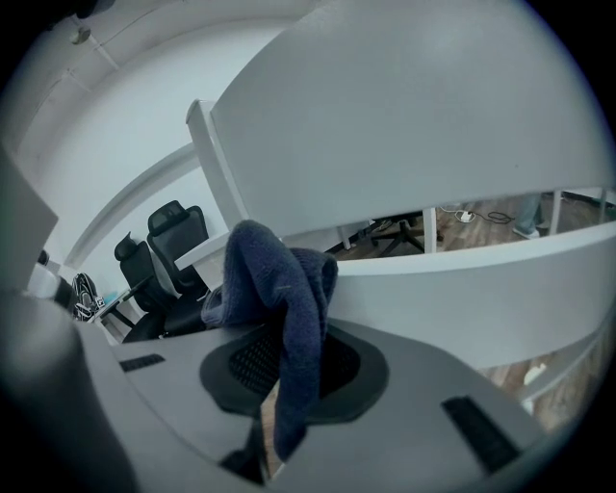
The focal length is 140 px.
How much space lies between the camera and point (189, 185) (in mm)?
984

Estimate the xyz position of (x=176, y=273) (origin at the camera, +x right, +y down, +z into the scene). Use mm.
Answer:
(-1002, 219, 939)

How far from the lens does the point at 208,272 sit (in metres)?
0.30

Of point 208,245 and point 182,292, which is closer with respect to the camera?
point 208,245

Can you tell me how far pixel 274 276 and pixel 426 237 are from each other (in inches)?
34.47

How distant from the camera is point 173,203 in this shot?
0.87 meters

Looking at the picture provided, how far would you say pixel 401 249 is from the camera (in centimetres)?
114.0

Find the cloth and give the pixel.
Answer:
(279, 288)

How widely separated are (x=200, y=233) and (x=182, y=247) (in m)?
0.19

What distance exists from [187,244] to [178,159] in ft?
2.34

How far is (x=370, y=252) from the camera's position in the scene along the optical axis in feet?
4.31

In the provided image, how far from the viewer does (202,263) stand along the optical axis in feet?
0.91

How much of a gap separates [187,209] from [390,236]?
1.69 m

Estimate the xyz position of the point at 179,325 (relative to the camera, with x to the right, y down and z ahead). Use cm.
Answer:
(-70.8, 45.7, 62.8)

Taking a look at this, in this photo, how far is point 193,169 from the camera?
0.97m

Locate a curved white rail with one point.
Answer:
[462,280]

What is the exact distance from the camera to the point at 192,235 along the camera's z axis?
0.98 meters
